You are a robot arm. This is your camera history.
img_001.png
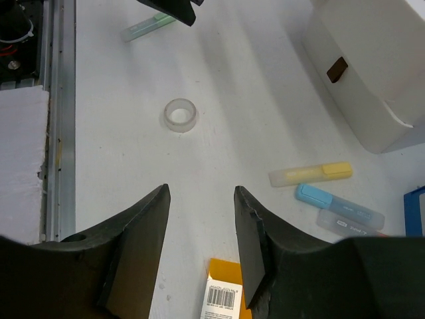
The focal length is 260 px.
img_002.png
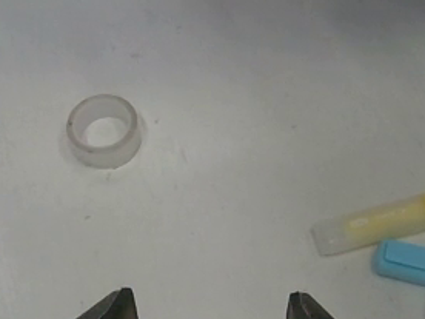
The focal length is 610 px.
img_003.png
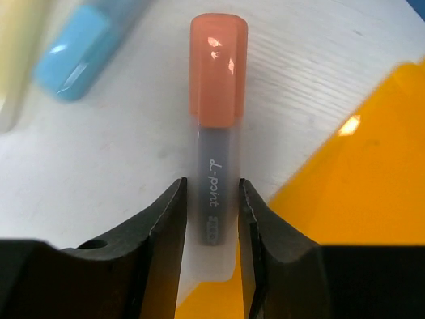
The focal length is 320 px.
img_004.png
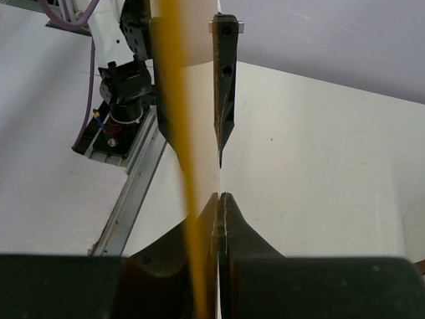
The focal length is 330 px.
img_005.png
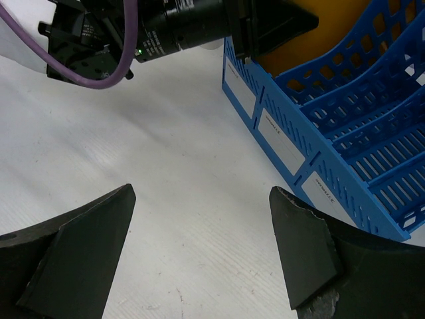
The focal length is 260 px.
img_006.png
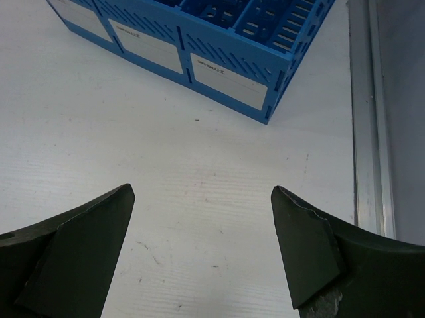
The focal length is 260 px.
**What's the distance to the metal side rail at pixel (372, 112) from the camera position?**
33.1 cm

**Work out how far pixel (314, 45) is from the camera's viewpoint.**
34.9 cm

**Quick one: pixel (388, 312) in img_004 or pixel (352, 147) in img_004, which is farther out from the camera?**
pixel (352, 147) in img_004

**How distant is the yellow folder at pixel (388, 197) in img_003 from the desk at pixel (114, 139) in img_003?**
14.9 cm

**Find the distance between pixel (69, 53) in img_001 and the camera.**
47.6 cm

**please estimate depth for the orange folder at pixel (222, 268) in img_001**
31.3 cm

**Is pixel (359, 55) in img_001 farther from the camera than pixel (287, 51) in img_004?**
no

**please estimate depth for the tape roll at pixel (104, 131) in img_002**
44.2 cm

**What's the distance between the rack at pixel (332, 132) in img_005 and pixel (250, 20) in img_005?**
23.2 cm

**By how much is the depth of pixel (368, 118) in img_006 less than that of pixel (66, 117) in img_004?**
36.2 cm

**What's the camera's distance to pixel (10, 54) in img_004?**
79.7 cm

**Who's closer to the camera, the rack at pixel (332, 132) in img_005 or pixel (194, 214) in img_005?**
pixel (194, 214) in img_005

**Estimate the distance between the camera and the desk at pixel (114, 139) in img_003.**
16.8 cm

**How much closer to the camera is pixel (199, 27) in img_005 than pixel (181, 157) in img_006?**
6.0 cm

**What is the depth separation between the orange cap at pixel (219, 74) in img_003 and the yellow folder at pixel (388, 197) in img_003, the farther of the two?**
4.3 cm

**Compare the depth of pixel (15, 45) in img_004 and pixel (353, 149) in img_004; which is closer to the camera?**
pixel (353, 149) in img_004

